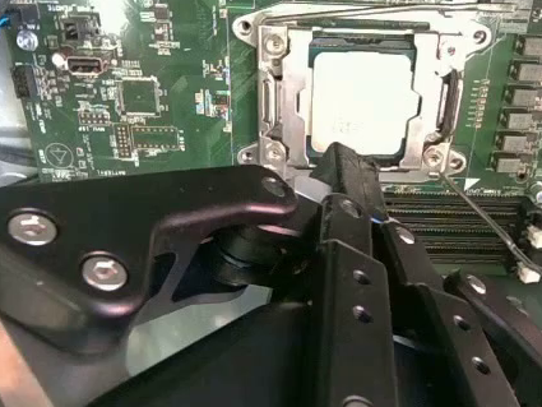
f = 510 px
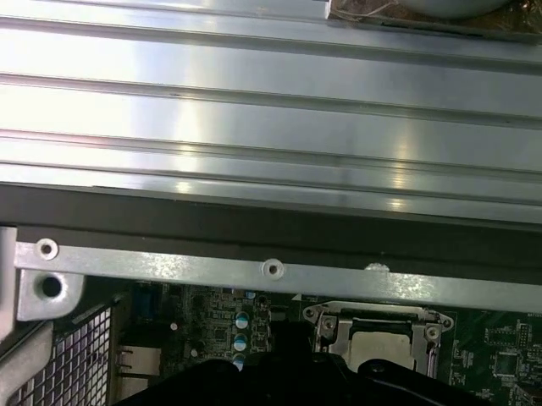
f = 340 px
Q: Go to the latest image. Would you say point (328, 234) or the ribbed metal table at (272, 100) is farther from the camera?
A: The ribbed metal table at (272, 100) is more distant.
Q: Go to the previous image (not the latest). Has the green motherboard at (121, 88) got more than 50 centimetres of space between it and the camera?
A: no
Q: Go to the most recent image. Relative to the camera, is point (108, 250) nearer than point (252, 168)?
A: yes
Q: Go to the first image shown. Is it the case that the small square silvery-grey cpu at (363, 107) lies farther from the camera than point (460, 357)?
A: yes
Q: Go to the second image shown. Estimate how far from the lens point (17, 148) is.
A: Its depth is about 23.2 centimetres.
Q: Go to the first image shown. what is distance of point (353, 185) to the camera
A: It's 14.2 centimetres away.
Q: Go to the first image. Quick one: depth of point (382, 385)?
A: Maybe 6.9 centimetres.
